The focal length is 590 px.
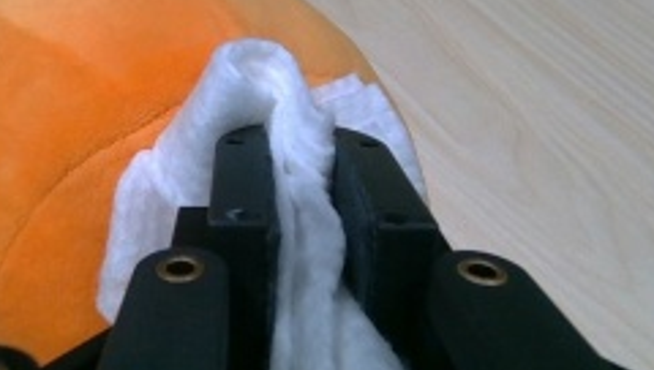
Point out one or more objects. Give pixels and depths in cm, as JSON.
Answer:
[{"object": "white wipe", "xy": [301, 254], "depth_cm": 8.4}]

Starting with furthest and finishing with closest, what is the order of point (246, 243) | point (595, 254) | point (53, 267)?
point (595, 254)
point (53, 267)
point (246, 243)

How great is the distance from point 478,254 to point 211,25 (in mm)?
67

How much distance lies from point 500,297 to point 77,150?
67 millimetres

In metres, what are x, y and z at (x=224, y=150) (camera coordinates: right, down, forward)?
(-0.016, -0.005, 0.090)

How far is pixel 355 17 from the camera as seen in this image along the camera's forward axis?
0.871ft

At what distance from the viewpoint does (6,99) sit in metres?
0.098

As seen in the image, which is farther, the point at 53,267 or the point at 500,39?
the point at 500,39

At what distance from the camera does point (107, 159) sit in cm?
9.6

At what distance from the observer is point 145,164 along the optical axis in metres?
0.097

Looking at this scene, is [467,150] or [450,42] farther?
[450,42]

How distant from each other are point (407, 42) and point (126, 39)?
17.7 cm

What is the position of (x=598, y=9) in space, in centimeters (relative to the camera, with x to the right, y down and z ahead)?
(12.1, -8.0, 28.2)

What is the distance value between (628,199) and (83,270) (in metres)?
0.196

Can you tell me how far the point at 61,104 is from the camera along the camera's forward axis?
0.308ft

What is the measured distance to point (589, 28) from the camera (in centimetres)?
27.5

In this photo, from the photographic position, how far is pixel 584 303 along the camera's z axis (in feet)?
0.669

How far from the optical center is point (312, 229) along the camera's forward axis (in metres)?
0.087
